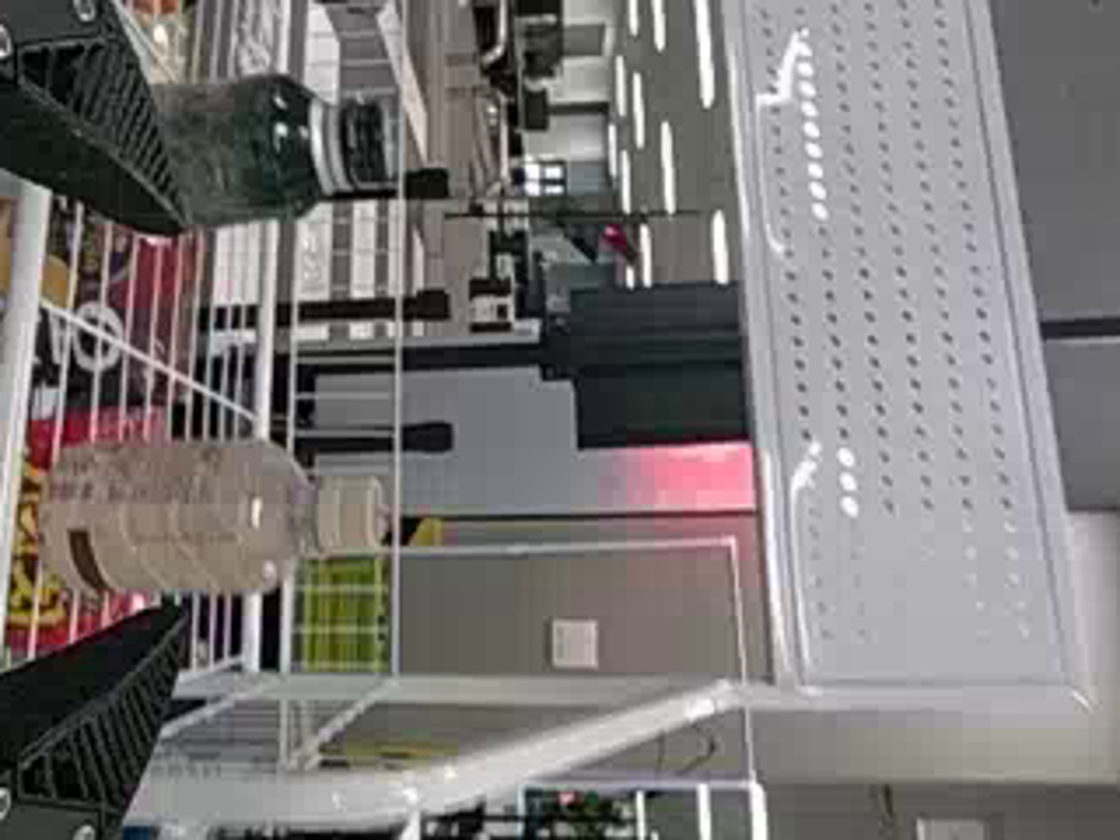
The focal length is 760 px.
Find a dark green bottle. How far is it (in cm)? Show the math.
Pixel: (274, 152)
Edge pixels: (274, 80), (284, 216)
Apparent size = √((284 - 274)² + (216 - 80)²) = 136 px
Physical size ≈ 5.8 cm
Distance from the camera = focal length × physical size / apparent size = 760 × 5.8 / 136 = 32.4 cm
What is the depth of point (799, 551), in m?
0.491
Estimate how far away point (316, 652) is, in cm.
180.3
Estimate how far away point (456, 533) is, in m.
2.165
